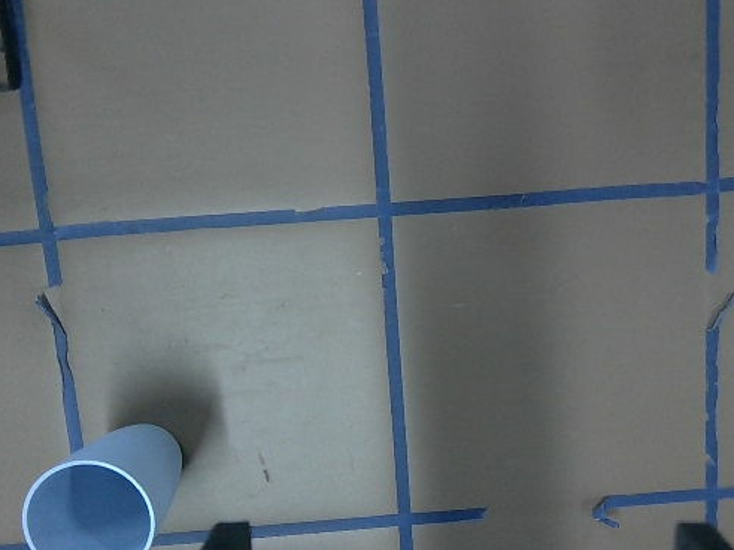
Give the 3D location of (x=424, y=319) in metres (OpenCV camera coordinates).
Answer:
(0.043, 0.033, 0.509)

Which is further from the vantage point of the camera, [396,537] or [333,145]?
[396,537]

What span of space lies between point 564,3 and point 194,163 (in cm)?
28.2

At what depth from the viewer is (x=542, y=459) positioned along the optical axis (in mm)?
521

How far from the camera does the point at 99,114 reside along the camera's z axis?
19.47 inches

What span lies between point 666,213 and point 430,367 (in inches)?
8.12

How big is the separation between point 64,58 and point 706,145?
1.493 ft

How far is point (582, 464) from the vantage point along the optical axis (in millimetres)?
521

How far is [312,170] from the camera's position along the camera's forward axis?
497 millimetres

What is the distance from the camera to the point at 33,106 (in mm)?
494

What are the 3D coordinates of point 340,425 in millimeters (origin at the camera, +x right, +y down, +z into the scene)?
(-20, 114, 520)

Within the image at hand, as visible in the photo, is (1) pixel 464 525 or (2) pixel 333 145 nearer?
(2) pixel 333 145

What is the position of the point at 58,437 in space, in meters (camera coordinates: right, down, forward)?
(-0.229, 0.121, 0.525)

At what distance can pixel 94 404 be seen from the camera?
0.52 m

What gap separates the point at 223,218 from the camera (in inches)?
19.78

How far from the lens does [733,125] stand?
0.49 meters

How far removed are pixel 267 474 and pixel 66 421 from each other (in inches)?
6.05

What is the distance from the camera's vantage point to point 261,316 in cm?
51.1

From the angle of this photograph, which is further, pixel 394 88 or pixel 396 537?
pixel 396 537

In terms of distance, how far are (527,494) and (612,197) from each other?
0.23 meters

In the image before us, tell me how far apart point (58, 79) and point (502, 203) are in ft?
1.05
